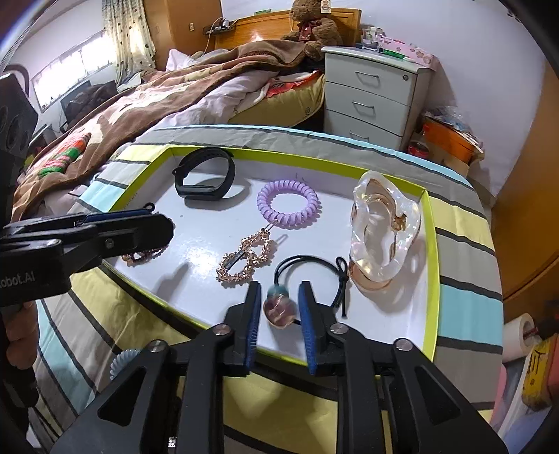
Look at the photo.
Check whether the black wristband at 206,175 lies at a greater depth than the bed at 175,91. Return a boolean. False
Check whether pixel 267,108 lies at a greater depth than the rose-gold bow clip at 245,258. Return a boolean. True
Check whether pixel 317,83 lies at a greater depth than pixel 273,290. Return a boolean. True
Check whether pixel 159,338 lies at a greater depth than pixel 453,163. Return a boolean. False
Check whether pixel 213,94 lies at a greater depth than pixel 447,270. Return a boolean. True
